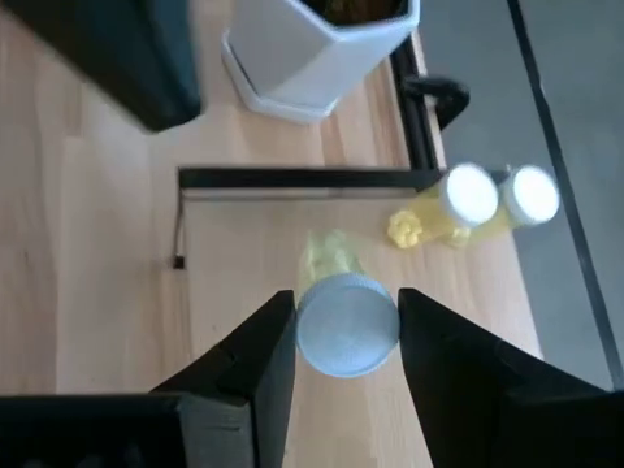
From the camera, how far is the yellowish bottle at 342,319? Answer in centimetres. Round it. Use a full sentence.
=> The yellowish bottle at 342,319 lies at roughly 10 centimetres from the camera.
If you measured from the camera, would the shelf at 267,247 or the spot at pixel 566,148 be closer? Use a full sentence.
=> In the depth comparison of the shelf at 267,247 and the spot at pixel 566,148, the closer one is the shelf at 267,247.
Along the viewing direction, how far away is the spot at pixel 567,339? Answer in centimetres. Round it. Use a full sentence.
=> Looking through the camera, the spot at pixel 567,339 is about 148 centimetres away.
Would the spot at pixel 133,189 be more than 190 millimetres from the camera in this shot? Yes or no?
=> Yes.
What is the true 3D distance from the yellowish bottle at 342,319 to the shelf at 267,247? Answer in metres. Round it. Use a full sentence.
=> A straight line from the yellowish bottle at 342,319 to the shelf at 267,247 would be 0.12 metres long.
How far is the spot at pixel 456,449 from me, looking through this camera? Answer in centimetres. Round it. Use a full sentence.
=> Along the camera's viewing axis, the spot at pixel 456,449 is 7 centimetres out.
